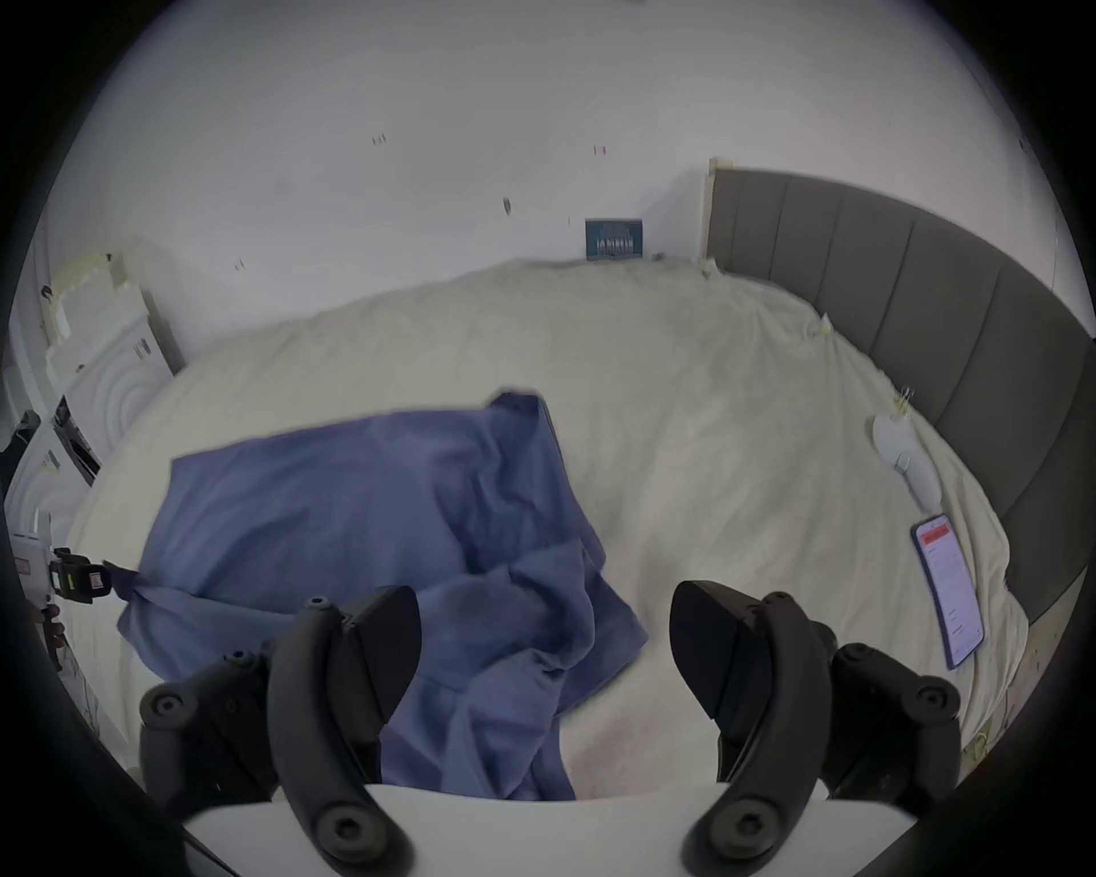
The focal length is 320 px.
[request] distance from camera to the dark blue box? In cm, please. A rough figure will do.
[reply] 85 cm
